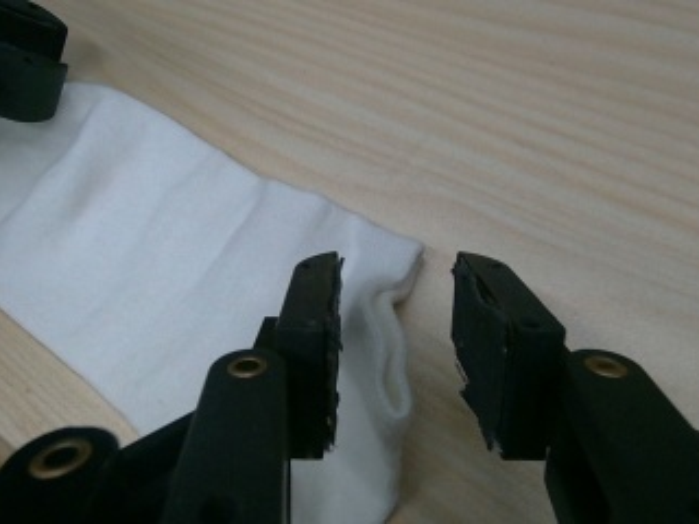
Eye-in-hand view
the depth at point <162, 92>?
Answer: Looks like 18.2 cm.
From the camera, how far is point <271, 125>?
Answer: 16.7 cm, roughly.
Of point <555, 415> and point <138, 311>, which has the smaller depth?
Answer: Point <555, 415> sits closer.
Point <271, 125> is how far from point <162, 92>?
Answer: They're about 5.0 cm apart.
How distant is point <173, 291> from point <555, 415>?
Answer: I'd say 11.4 cm.
Camera-to-point <173, 291> range?
Answer: Roughly 14.6 cm from the viewpoint.
Judging from the image, how far is point <138, 311> from point <420, 145>?
Answer: I get 10.3 cm.
